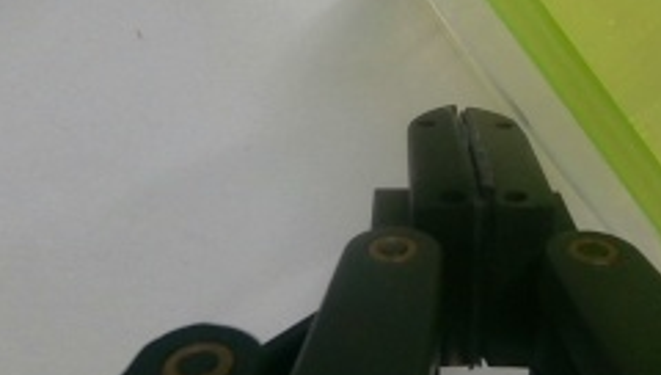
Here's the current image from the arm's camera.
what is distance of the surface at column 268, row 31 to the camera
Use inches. 5.2 in.
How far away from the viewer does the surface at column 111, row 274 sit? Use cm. 12.4 cm.
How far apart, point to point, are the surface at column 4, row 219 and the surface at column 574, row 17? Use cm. 12.7 cm.
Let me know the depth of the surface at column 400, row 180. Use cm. 13.0 cm.
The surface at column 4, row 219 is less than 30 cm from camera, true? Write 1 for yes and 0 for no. 1
